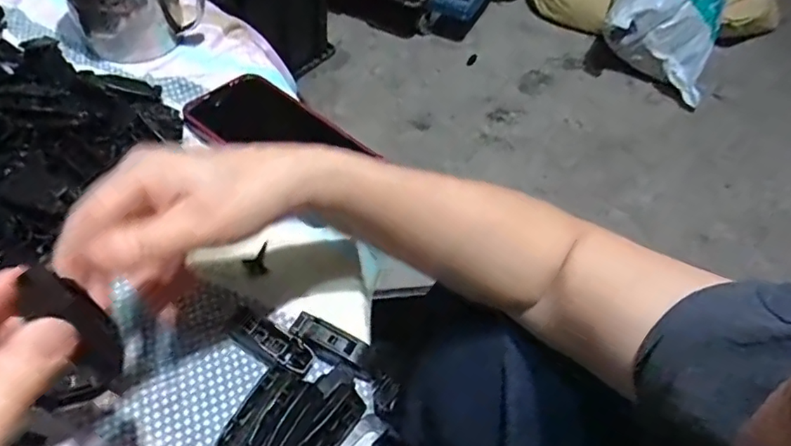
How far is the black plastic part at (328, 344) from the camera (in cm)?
33.0
